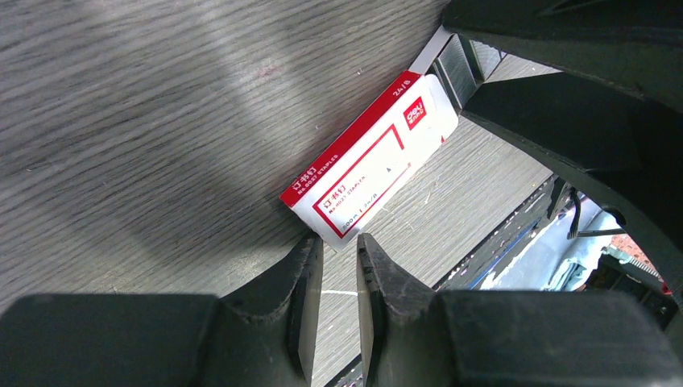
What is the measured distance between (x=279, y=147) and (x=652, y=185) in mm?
122

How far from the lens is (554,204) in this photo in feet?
1.316

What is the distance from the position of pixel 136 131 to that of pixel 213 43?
0.029 m

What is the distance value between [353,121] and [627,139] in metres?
0.098

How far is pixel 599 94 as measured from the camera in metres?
0.135

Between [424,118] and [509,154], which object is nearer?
[424,118]

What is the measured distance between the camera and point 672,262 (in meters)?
0.106

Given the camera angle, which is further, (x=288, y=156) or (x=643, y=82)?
(x=288, y=156)

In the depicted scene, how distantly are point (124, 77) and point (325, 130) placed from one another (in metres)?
0.063

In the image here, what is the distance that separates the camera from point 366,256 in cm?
10.8

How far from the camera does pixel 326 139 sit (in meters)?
0.126

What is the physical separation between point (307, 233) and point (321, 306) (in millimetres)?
68

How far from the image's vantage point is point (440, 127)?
145 millimetres

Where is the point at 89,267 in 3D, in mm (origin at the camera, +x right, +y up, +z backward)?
(-68, -19, -93)

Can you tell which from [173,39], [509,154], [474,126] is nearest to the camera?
[173,39]

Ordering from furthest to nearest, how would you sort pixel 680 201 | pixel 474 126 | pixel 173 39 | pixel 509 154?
pixel 509 154 > pixel 474 126 > pixel 680 201 > pixel 173 39

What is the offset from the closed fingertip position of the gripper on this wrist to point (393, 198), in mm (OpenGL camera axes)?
(29, 16, -28)

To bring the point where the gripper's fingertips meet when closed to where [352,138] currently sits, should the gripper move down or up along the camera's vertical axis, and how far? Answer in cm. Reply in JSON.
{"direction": "up", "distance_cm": 3.8}

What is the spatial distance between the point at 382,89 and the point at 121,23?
0.086 m

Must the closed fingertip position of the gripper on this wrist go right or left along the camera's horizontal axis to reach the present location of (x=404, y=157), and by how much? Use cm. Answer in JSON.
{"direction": "right", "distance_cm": 2.8}

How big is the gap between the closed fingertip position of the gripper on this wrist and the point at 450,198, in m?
0.104

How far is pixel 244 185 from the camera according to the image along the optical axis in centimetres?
11.3

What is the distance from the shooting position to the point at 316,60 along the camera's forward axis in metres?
0.106

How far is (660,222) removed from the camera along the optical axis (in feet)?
0.347

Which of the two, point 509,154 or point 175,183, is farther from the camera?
point 509,154

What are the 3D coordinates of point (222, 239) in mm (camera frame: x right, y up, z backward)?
(-40, -15, -118)

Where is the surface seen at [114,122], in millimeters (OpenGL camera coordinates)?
(-52, 17, -80)
